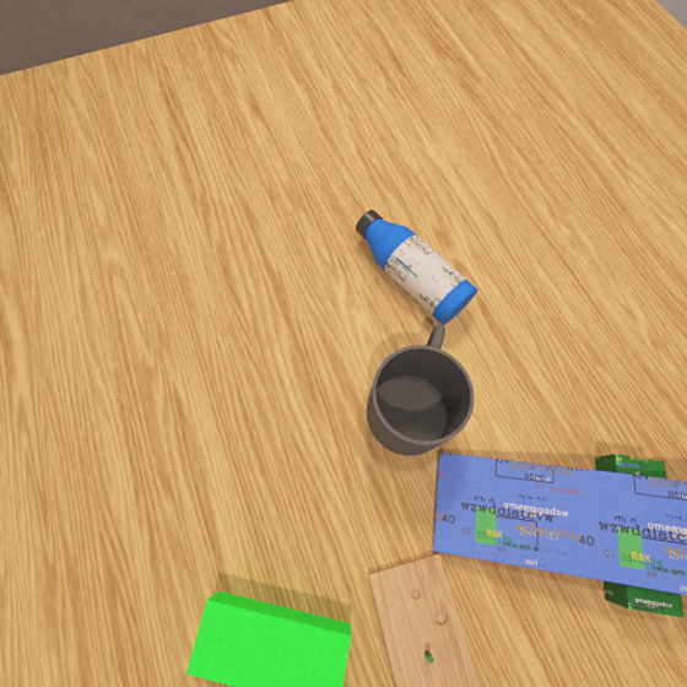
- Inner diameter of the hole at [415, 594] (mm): 8 millimetres
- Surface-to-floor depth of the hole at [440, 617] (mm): 4 millimetres
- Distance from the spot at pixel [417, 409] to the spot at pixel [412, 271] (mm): 137 millimetres
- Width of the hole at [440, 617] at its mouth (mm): 11 millimetres
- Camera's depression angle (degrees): 69 deg
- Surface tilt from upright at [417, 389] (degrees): 90 deg
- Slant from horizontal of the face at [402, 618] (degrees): 0 deg
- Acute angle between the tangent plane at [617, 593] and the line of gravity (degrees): 0 deg
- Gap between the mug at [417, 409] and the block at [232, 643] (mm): 145 millimetres
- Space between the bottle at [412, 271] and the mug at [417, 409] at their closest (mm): 20 millimetres
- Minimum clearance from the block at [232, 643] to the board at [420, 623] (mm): 24 millimetres
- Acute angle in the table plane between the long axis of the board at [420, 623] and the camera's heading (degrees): 15 deg
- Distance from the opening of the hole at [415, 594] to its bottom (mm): 4 millimetres
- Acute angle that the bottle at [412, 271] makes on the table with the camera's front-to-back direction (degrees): 42 deg
